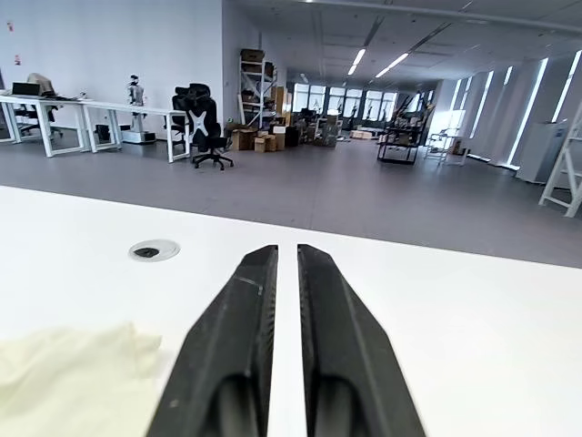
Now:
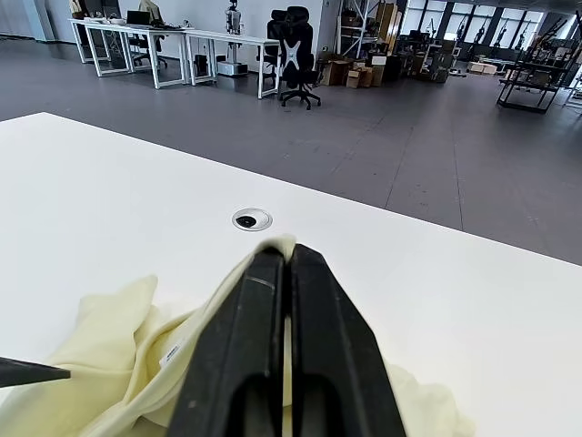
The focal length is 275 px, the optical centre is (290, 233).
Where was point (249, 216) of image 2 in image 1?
[151, 247]
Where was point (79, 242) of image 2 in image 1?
out of view
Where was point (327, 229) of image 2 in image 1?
[243, 249]
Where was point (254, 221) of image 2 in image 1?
[156, 251]
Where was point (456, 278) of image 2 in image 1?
[371, 274]
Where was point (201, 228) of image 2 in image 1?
[86, 264]
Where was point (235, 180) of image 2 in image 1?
[135, 216]
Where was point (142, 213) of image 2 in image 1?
[3, 258]
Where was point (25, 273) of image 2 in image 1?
out of view
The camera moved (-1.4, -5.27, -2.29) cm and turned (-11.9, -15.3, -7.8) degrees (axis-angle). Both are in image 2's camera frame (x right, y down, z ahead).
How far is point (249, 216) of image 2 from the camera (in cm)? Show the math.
Same point in image 1: (151, 247)
Lens distortion: small
With the camera's turn undone = (151, 247) rotated by (11.9, 15.3, 7.8) degrees = (236, 178)
Shift in y = 178 - 216 = -38 px
Pixels from centre = 178 - 233 = -55 px
Depth = (focal length × move down - pixels from centre × move ahead) / shift = (275 × (-5.27) - (-55) × (-2.29)) / (-38) = (-1449.25 - 125.95) / (-38) = -1575.2 / (-38) = 41.5 cm
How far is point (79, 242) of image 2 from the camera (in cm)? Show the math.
Same point in image 1: out of view, so can't triangulate
Depth ≈ 34.4 cm
